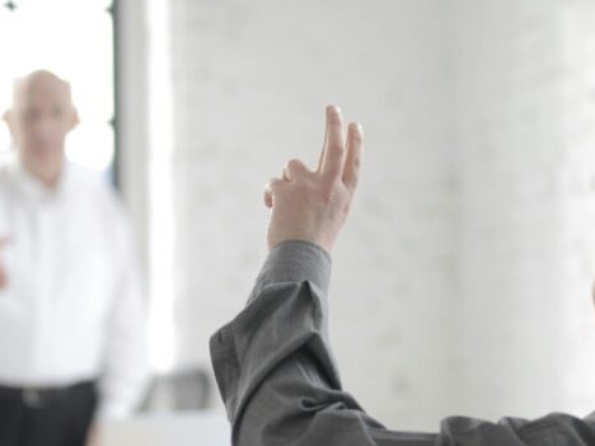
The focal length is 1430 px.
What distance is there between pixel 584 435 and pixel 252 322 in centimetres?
35

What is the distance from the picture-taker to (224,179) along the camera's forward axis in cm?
515

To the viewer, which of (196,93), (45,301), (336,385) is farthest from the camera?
(196,93)

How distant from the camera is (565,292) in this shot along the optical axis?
4608mm

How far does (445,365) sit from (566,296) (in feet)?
3.09

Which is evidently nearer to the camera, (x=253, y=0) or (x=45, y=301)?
(x=45, y=301)

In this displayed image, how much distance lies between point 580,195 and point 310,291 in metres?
3.17

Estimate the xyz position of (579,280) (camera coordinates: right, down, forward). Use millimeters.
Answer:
(893, 181, 4512)

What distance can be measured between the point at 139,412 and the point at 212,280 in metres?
0.54

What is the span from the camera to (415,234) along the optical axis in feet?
17.7

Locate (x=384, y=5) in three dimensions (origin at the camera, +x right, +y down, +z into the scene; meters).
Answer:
(0.33, -0.82, 5.40)

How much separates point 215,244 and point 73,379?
1034 millimetres

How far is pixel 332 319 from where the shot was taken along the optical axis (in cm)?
527

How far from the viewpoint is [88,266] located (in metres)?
4.31

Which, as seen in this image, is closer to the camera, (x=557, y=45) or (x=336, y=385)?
(x=336, y=385)

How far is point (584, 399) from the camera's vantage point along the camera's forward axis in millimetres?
4434

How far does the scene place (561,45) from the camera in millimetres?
4634

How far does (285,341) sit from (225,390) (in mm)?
97

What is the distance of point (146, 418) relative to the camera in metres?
3.43

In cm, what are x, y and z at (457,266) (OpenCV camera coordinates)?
(61, 16, 543)

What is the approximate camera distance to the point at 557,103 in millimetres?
4650

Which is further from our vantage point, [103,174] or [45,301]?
[103,174]

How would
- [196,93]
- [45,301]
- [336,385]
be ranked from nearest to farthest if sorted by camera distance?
[336,385] < [45,301] < [196,93]
